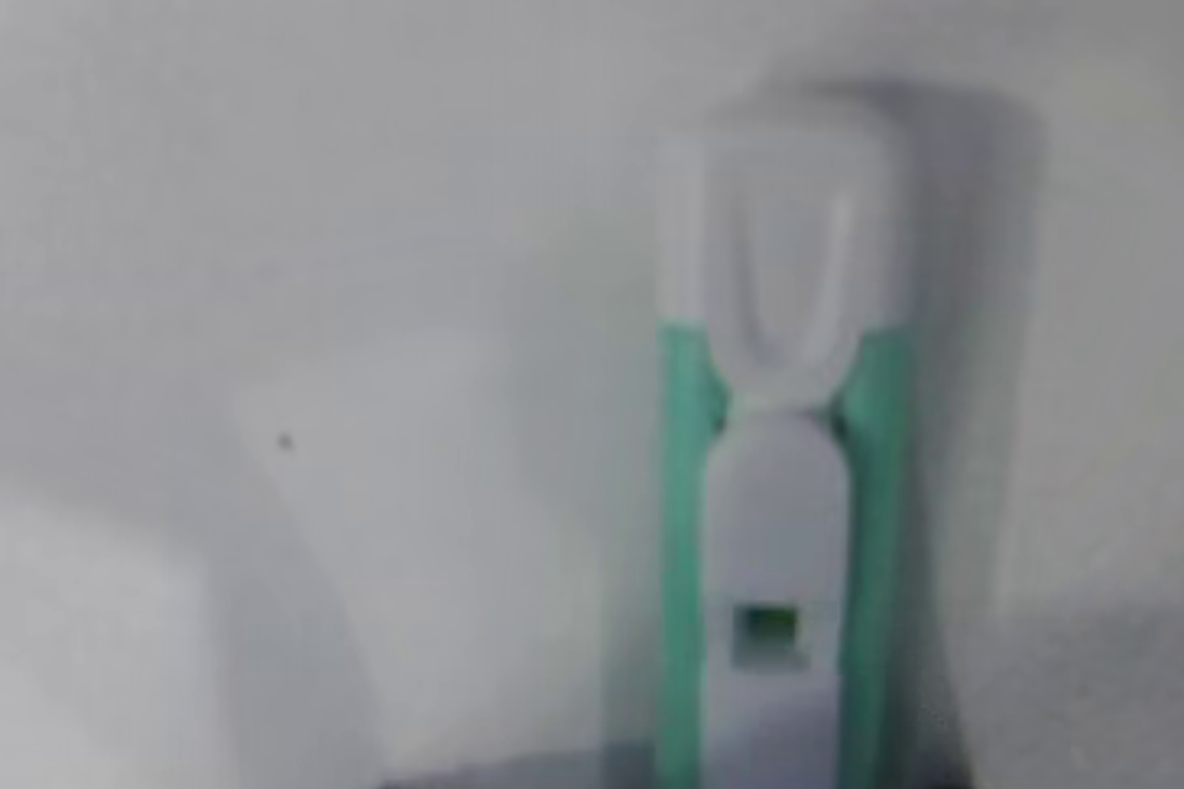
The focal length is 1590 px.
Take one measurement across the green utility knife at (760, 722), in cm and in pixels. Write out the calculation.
Actual size ≈ 1.4 cm
Endpoints: (659, 721), (879, 725)
Apparent size = √((879 - 659)² + (725 - 721)²) = 220 px
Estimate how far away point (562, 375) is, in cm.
10.7
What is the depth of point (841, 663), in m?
0.100
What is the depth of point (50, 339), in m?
0.108
